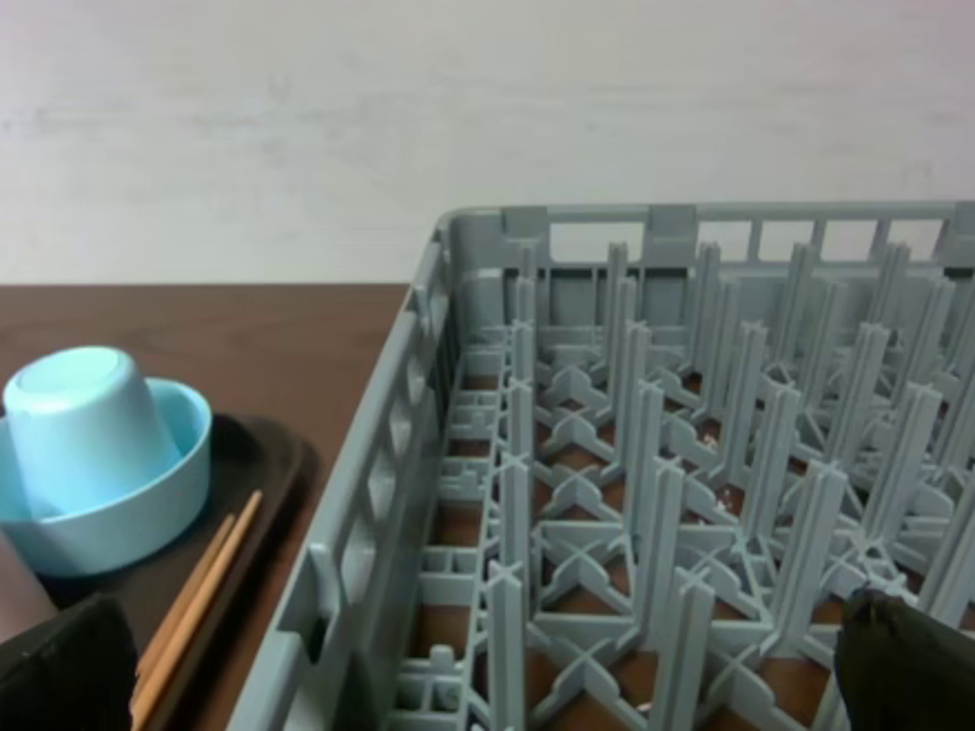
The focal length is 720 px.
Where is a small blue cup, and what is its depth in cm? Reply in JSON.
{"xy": [94, 446], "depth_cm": 31.0}
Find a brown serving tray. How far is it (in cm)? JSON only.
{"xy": [262, 455], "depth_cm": 39.8}
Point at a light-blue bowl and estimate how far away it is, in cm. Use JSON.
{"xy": [80, 543], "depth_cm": 32.0}
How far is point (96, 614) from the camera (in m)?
0.088
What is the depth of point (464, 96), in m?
0.522
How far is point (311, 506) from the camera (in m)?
0.370
